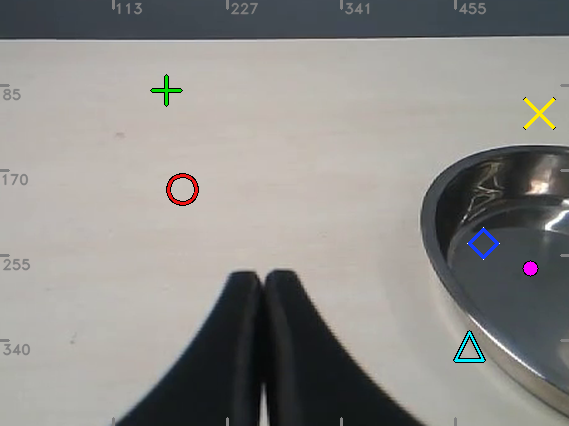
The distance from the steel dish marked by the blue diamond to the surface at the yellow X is 0.204m.
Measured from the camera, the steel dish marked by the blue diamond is 0.395m away.
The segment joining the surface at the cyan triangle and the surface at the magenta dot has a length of 0.080m.
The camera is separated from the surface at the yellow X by 0.541m.
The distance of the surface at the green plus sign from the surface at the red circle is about 0.154m.
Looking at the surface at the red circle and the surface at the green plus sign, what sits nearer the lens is the surface at the red circle.
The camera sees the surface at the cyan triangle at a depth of 0.331m.
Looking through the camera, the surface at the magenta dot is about 0.381m away.
